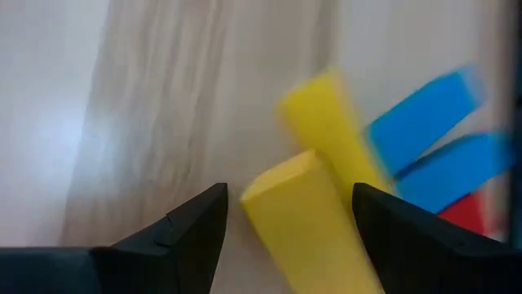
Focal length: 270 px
Input: Rotate this picture by 180°. Which side is the yellow block at (x=290, y=200) on relative to the red block at (x=461, y=213), right or left?
Output: right
Input: The arm sets a ruler down so it separates the yellow block at (x=290, y=200) from the red block at (x=461, y=213). Which side of the ruler is the yellow block at (x=290, y=200) on in the image, left or right?
Output: left
